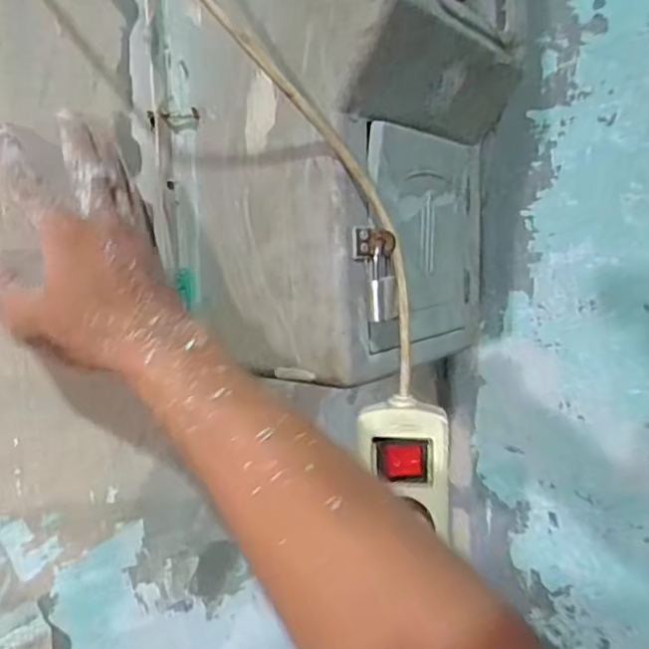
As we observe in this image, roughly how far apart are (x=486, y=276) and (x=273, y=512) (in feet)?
1.802

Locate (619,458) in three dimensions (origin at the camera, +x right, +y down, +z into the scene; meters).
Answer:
(0.350, 0.159, 0.686)

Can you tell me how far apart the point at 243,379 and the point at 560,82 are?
0.565m

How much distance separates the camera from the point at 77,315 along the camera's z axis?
31.3 centimetres

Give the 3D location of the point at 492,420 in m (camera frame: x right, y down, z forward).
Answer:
(0.229, 0.131, 0.790)

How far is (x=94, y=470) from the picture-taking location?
0.405 metres

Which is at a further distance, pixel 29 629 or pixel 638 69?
pixel 638 69

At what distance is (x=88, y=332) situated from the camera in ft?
1.030

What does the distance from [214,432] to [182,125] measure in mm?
249

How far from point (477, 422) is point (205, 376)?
57.8 centimetres

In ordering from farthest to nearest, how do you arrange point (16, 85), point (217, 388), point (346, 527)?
point (16, 85) → point (217, 388) → point (346, 527)

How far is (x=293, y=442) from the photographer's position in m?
0.285

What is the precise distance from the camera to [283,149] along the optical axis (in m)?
0.367

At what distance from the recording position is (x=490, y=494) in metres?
0.805

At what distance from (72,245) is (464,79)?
0.919 ft

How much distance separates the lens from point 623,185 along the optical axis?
2.082ft

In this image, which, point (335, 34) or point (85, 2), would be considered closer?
point (335, 34)

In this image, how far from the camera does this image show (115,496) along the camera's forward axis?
41.9cm

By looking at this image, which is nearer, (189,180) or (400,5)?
(400,5)

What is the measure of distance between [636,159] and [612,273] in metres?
0.124

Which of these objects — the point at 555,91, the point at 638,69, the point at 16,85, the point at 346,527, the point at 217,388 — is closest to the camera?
the point at 346,527

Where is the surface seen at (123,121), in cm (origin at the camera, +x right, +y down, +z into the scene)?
(-14.1, -14.2, 40.5)

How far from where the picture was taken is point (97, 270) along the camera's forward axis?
32.1 centimetres
